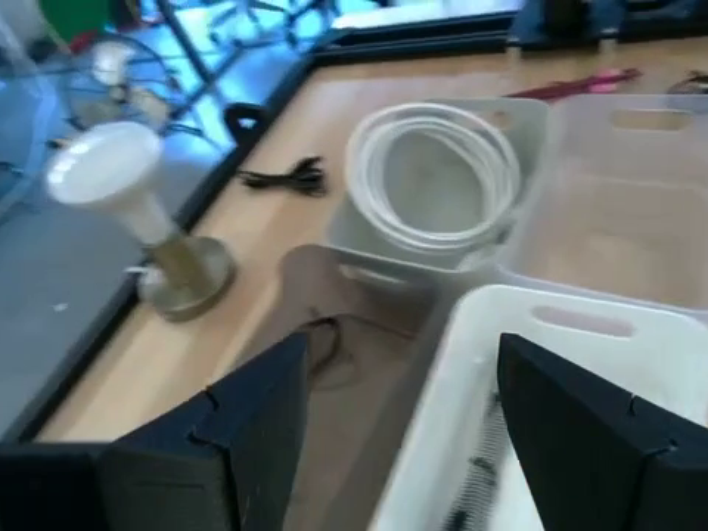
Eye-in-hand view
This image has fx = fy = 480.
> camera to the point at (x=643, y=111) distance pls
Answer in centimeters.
38.5cm
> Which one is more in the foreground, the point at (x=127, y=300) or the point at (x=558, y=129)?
The point at (x=558, y=129)
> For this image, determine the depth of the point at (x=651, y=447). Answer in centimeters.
5.9cm
